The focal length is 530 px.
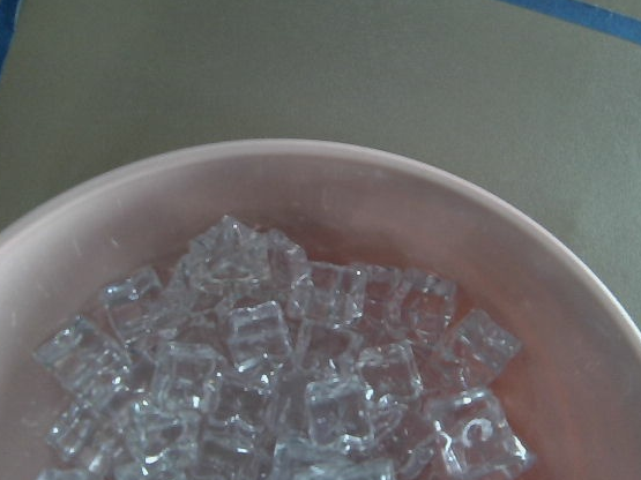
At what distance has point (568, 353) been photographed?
0.153 meters

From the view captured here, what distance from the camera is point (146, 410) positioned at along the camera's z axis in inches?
6.76

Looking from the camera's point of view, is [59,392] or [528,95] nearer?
[59,392]

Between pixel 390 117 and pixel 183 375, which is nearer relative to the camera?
pixel 183 375

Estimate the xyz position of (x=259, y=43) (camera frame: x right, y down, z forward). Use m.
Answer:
(-0.026, -0.082, 0.225)

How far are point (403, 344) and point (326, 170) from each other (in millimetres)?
75

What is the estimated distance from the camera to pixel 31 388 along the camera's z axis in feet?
0.542

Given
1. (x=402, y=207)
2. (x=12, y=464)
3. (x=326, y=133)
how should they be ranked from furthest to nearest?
(x=326, y=133) → (x=12, y=464) → (x=402, y=207)

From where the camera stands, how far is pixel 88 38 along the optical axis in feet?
0.722

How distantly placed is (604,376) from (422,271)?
0.200 ft

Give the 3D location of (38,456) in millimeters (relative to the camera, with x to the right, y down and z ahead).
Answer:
(-92, 71, 172)

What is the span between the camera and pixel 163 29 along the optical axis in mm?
223

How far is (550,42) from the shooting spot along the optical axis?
235 mm

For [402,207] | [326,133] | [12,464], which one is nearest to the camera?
[402,207]

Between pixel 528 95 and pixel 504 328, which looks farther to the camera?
pixel 528 95

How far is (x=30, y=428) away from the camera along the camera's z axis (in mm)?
170

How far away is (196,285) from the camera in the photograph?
0.172 m

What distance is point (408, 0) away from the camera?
231 mm

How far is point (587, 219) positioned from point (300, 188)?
5.92 inches

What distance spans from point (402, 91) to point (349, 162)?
113mm

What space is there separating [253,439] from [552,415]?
0.312ft

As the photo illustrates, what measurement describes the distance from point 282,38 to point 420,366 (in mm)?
145

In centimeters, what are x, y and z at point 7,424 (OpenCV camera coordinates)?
(-9.7, 5.7, 16.3)
